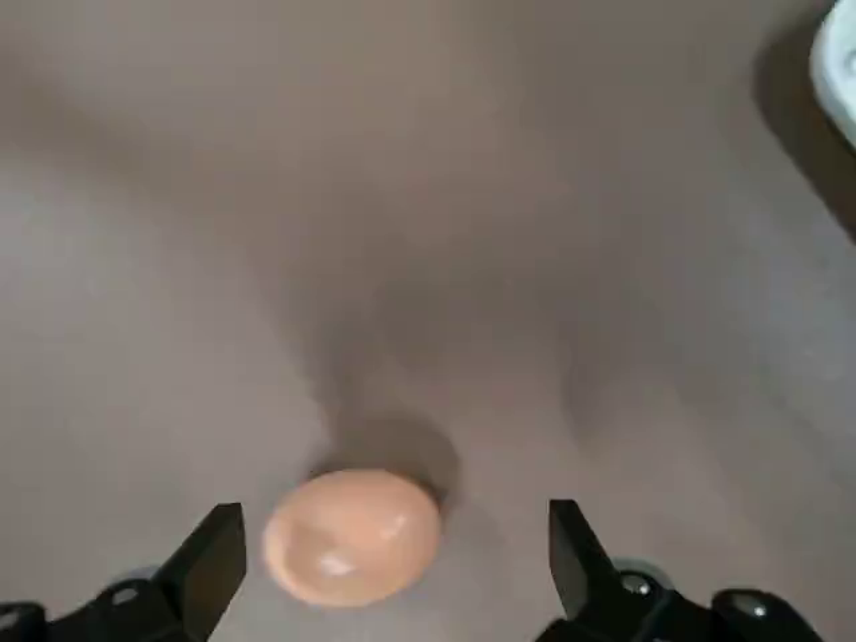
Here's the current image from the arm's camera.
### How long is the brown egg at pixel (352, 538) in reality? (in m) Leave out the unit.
0.059

